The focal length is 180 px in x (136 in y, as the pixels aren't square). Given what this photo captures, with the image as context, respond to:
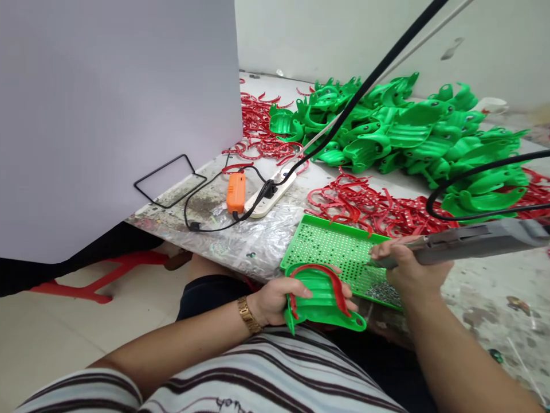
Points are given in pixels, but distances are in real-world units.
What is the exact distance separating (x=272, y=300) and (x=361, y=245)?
239 mm

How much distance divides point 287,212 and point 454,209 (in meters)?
0.39

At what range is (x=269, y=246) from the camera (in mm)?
362

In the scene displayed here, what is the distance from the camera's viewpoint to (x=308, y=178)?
50.4 centimetres

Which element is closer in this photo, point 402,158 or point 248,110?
point 402,158

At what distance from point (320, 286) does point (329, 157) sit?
428 millimetres

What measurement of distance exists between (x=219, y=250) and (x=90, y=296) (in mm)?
939

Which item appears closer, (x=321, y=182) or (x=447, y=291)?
(x=447, y=291)

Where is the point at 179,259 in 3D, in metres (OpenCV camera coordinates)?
(-0.538, 0.395, 0.955)

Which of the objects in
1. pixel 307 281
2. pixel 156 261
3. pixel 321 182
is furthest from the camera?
pixel 156 261

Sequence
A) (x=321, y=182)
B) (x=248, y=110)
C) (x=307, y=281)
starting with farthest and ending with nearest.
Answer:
1. (x=248, y=110)
2. (x=321, y=182)
3. (x=307, y=281)

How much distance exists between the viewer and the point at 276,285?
0.723 feet

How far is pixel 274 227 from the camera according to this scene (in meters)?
0.39

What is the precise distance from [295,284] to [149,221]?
0.35 meters

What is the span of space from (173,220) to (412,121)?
656 mm

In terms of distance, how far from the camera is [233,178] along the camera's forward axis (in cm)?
41.5

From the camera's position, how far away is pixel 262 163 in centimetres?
52.2

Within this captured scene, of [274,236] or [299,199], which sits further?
[299,199]

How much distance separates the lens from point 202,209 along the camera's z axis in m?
0.40

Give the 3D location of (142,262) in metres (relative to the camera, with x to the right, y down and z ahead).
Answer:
(-0.734, 0.410, 0.917)

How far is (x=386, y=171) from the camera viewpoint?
530 mm

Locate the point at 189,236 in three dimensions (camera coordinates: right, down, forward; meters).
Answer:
(-0.180, 0.084, 0.361)

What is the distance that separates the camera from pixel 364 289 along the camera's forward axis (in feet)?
1.05
